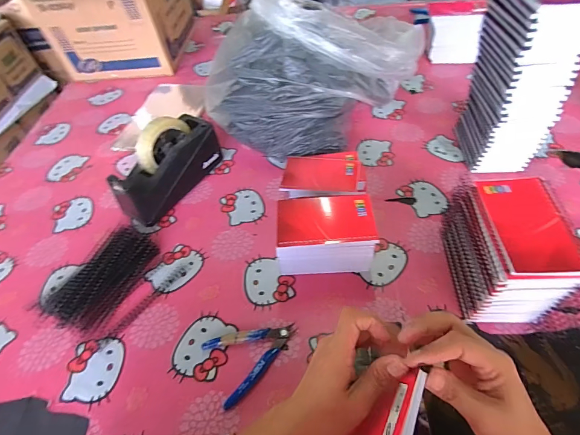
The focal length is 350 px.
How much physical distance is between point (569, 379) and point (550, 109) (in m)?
0.38

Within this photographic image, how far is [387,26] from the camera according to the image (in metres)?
0.74

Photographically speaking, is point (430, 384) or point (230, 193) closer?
point (430, 384)

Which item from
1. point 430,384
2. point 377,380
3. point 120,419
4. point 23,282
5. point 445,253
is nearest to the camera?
point 430,384

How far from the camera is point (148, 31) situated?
87.7 cm

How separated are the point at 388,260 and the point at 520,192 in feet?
0.67

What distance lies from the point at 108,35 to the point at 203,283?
750 millimetres

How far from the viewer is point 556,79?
0.47m

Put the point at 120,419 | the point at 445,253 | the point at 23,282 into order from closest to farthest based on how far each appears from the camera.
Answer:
1. the point at 120,419
2. the point at 445,253
3. the point at 23,282

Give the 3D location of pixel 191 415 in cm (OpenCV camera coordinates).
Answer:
(-11.8, 23.7, 43.5)

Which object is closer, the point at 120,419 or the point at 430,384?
the point at 430,384

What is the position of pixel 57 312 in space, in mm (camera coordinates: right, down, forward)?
(-327, 133, 511)

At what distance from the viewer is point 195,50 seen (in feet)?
3.57

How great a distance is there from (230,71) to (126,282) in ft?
1.30

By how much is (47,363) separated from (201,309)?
209 millimetres

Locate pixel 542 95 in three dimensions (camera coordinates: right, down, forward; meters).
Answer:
(0.374, -0.181, 0.489)

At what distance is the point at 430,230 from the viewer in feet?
1.82

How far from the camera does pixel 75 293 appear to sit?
1.672 ft

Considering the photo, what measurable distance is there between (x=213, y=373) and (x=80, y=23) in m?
0.91

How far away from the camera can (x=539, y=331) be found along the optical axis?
442 millimetres

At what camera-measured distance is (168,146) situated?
61.8 cm

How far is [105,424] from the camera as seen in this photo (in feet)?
1.44

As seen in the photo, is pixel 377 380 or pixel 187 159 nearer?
pixel 377 380
